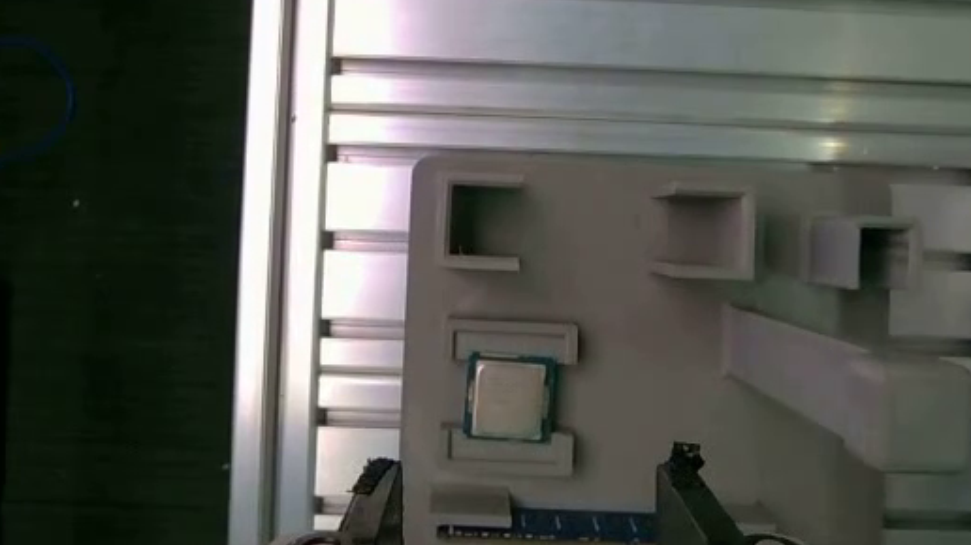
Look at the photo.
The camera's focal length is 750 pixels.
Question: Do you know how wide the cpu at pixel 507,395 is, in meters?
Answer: Maybe 0.039 m.

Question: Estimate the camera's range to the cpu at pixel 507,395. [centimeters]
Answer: It's roughly 31.8 cm from the lens.

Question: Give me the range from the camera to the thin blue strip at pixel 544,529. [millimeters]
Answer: Estimated at 312 mm.

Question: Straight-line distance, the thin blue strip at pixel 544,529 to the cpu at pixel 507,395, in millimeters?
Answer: I get 57 mm.

